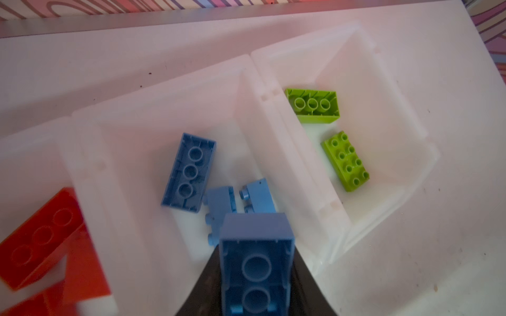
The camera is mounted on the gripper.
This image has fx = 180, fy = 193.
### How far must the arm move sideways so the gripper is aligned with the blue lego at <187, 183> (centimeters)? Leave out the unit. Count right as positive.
-5.8

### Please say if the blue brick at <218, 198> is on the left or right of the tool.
left

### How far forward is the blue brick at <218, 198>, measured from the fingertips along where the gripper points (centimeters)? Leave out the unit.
6.0

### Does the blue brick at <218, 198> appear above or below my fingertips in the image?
above

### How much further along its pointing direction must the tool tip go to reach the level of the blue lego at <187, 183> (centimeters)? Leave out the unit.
7.0

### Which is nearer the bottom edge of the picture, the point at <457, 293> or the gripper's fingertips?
the point at <457, 293>

